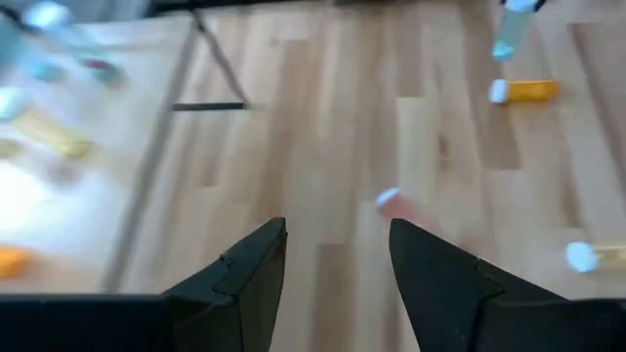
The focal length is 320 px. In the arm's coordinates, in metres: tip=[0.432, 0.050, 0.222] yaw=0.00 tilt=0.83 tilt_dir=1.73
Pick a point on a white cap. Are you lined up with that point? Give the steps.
White cap: pixel (581, 254)
Spot straight below the gripper: (364, 302)
Gap right in the image ≈ 0.199 m
Gap up in the image ≈ 0.036 m
Image right, in the arm's axes = (cos(yaw), sin(yaw)) = (cos(0.00), sin(0.00)) = (1.000, 0.000)
Image up, in the arm's axes = (-sin(yaw), cos(yaw)) = (0.000, 1.000)
Move = gap right × image right + gap up × image up = 0.199 × (1.000, 0.000) + 0.036 × (0.000, 1.000) = (0.199, 0.036) m
Goal = tip + move = (0.432, 0.050) + (0.199, 0.036) = (0.631, 0.086) m
Length of the move = √(0.199² + 0.036²) = 0.202 m
Lined up (within 0.02 m)? 0.202 ≥ 0.02, so no
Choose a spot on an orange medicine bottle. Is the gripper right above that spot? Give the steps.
Orange medicine bottle: pixel (518, 91)
Spot straight below the gripper: (364, 302)
Gap right in the image ≈ 0.192 m
Gap up in the image ≈ 0.221 m
Image right, in the arm's axes = (cos(yaw), sin(yaw)) = (cos(0.00), sin(0.00)) = (1.000, 0.000)
Image up, in the arm's axes = (-sin(yaw), cos(yaw)) = (0.000, 1.000)
Move = gap right × image right + gap up × image up = 0.192 × (1.000, 0.000) + 0.221 × (0.000, 1.000) = (0.192, 0.221) m
Goal = tip + move = (0.432, 0.050) + (0.192, 0.221) = (0.624, 0.271) m
Length of the move = √(0.192² + 0.221²) = 0.293 m
Lined up (within 0.02 m)? 0.293 ≥ 0.02, so no
